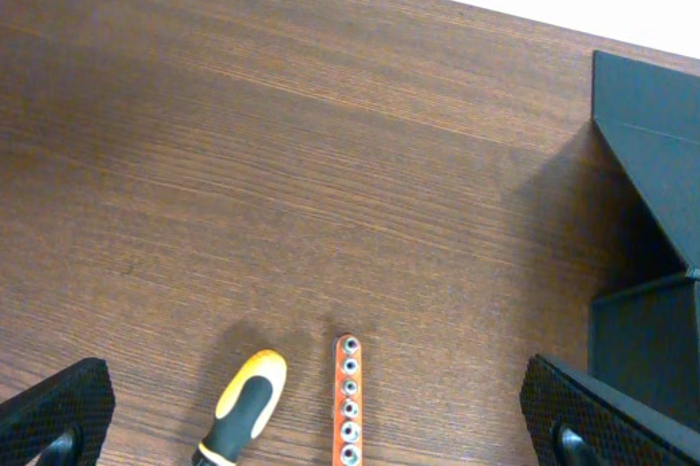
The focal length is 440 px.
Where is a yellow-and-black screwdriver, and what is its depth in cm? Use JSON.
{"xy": [246, 406], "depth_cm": 24.6}
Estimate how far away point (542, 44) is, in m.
0.41
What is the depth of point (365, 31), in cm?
39.3
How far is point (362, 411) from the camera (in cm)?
27.6
